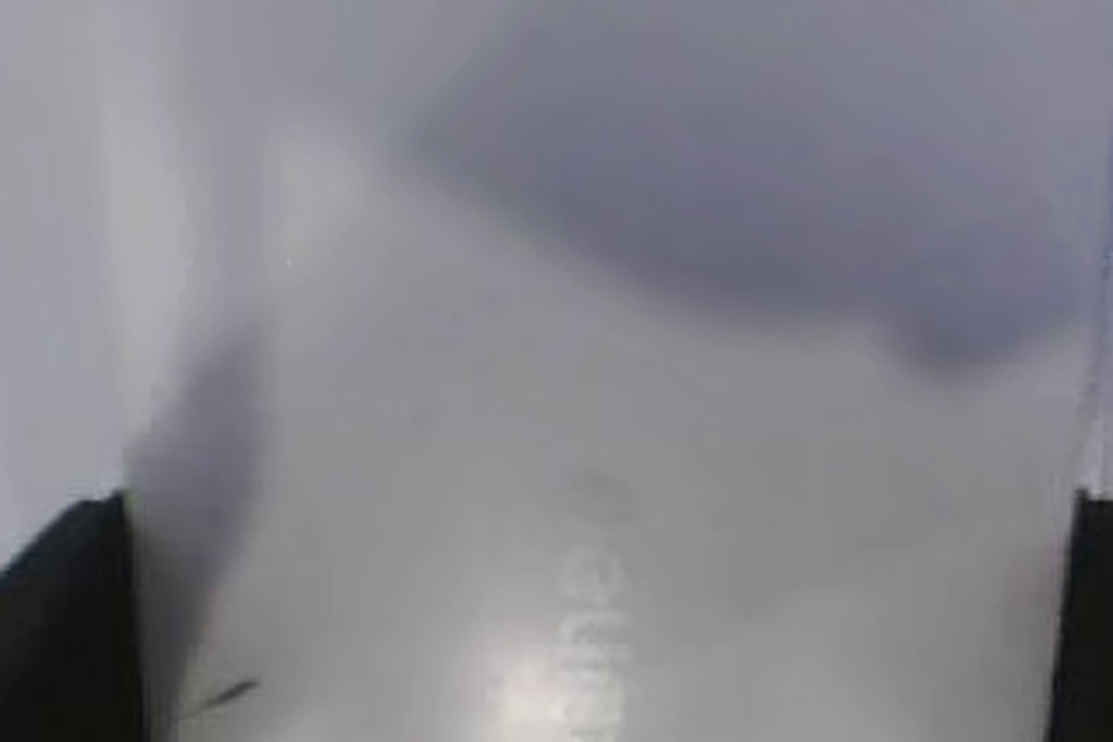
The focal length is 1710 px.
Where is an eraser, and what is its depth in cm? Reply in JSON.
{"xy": [607, 348], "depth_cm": 10.4}
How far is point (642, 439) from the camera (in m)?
0.106
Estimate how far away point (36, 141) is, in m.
0.141
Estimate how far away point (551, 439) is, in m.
0.106
